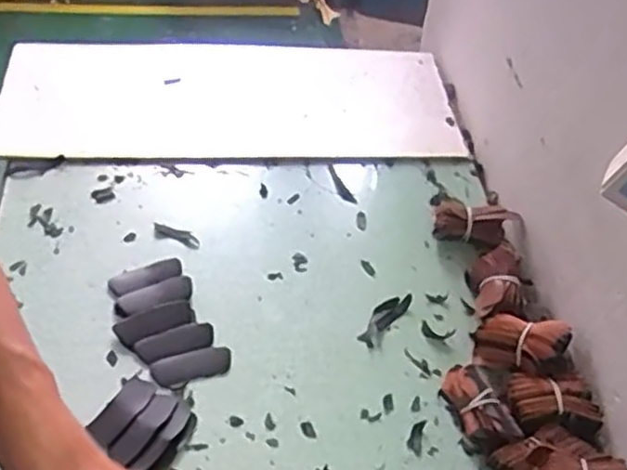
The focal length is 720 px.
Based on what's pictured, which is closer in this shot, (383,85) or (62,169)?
(62,169)

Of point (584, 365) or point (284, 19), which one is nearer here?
point (584, 365)

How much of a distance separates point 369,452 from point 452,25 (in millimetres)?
647

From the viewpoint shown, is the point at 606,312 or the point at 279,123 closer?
the point at 606,312

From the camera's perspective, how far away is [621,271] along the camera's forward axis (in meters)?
0.578

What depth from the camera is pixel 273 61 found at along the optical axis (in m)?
0.911

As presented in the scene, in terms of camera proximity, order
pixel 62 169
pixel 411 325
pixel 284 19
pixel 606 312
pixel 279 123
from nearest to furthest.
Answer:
pixel 606 312, pixel 411 325, pixel 62 169, pixel 279 123, pixel 284 19

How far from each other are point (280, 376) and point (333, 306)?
0.096 meters

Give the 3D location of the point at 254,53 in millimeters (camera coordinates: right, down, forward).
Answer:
(-76, -231, 911)

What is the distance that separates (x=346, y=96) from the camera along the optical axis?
0.908 meters

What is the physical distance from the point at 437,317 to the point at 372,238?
11.3cm

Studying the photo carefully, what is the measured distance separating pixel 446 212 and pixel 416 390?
204 millimetres

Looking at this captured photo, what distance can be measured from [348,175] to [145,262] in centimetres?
25.3

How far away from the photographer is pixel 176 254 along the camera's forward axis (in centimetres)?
71.3

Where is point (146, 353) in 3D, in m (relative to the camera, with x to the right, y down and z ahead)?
(-0.149, 0.106, 0.637)

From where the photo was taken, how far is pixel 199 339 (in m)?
0.652

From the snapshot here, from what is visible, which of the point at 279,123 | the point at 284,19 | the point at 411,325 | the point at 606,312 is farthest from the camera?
the point at 284,19

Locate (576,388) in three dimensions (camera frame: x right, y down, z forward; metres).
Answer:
(0.226, 0.132, 0.615)

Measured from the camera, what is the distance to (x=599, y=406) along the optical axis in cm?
61.2

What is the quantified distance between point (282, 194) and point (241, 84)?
0.180 m

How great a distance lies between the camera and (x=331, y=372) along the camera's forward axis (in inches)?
25.52

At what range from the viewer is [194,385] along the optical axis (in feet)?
2.035

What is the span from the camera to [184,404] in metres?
0.606
